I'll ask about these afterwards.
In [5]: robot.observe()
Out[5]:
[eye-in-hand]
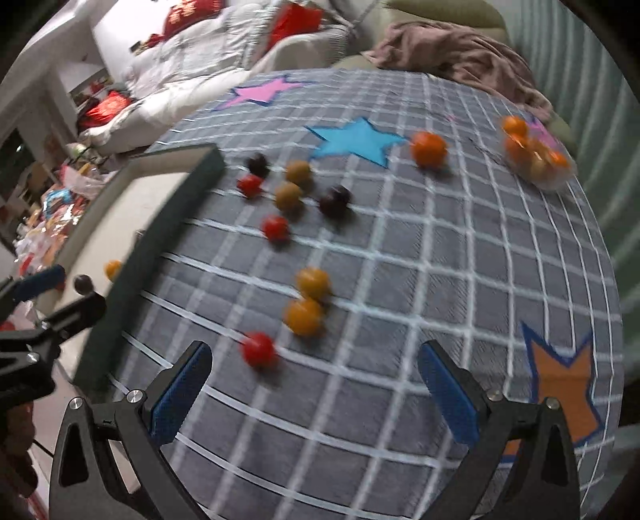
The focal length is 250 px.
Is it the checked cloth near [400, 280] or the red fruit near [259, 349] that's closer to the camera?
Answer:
red fruit
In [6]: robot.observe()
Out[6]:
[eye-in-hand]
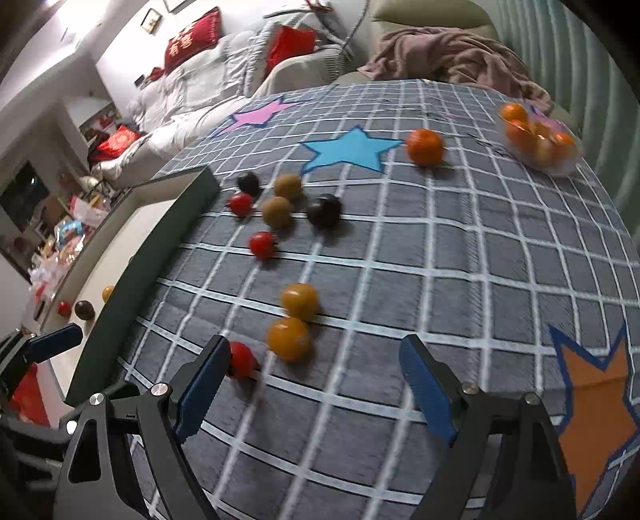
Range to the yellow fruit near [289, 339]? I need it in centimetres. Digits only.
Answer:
12.0
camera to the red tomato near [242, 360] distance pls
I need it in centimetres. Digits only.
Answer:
12.3
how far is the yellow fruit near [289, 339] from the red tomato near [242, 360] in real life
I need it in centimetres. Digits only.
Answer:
3.0
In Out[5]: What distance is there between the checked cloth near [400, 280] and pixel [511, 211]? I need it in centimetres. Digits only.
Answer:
15.4
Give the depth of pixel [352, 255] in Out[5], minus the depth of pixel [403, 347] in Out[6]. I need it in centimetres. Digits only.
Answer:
7.2
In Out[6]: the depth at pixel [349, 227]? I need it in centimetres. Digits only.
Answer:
17.9
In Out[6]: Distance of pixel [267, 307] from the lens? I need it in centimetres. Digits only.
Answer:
15.5
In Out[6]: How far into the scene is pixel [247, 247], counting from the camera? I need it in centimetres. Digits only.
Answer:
19.5
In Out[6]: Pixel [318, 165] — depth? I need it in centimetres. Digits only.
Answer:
23.9
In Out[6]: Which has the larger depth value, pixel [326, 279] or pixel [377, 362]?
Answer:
pixel [326, 279]
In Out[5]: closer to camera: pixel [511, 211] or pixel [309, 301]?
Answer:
pixel [309, 301]
